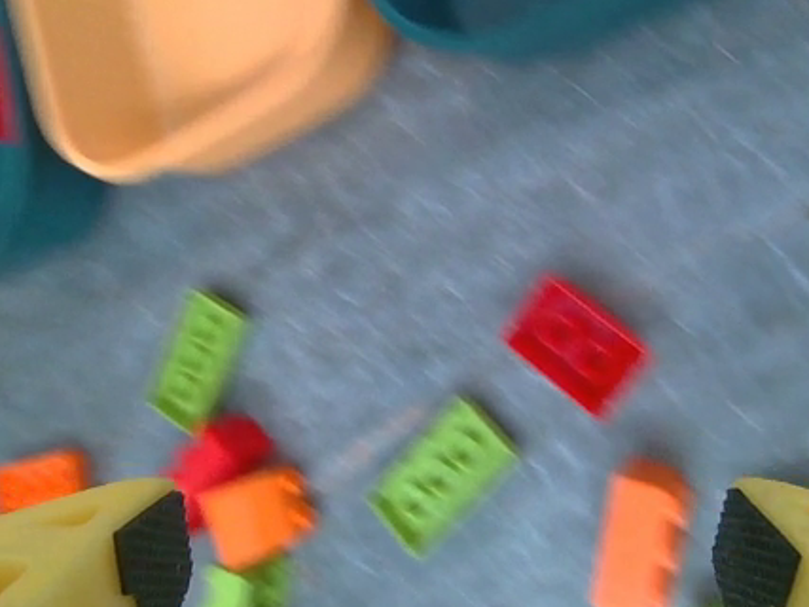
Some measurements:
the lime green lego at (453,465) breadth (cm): 3.3
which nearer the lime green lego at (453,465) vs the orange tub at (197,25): lime green lego
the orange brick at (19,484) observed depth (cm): 39.9
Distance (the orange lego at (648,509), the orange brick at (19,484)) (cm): 33.8
